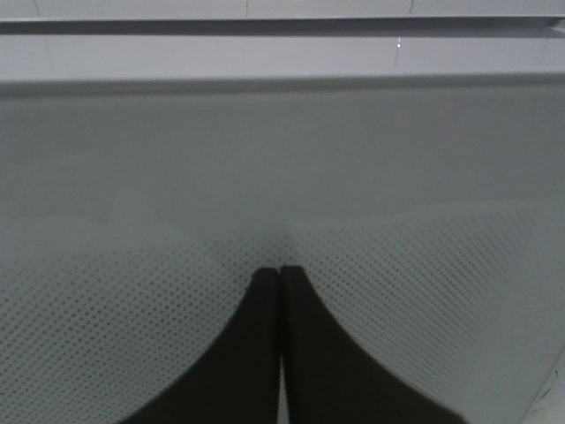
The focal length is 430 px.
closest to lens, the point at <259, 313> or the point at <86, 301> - the point at <259, 313>
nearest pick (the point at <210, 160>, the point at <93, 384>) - the point at <210, 160>
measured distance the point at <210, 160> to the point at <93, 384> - 8.2cm
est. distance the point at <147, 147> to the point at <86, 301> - 4.9cm
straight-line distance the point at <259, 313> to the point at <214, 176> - 3.9cm
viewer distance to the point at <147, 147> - 10.7cm
